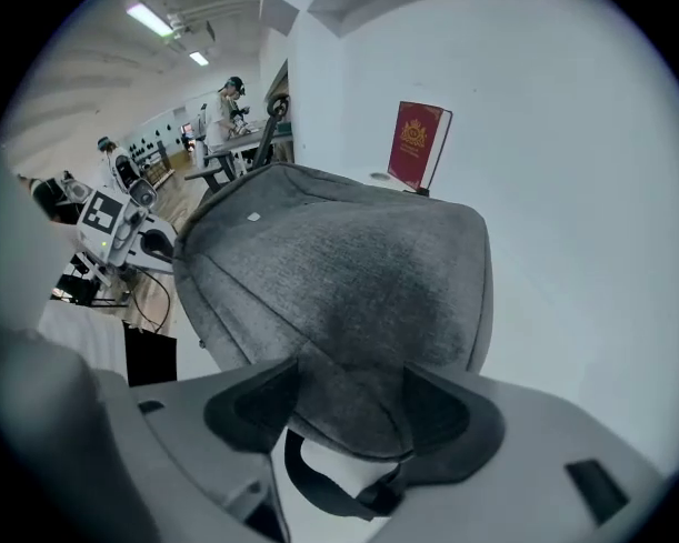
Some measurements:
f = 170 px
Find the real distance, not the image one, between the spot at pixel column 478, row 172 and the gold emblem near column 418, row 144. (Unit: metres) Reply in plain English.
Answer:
0.171 m
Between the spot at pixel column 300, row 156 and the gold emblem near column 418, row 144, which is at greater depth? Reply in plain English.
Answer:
The spot at pixel column 300, row 156 sits farther back.
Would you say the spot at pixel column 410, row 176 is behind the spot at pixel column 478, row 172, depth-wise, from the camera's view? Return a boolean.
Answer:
true
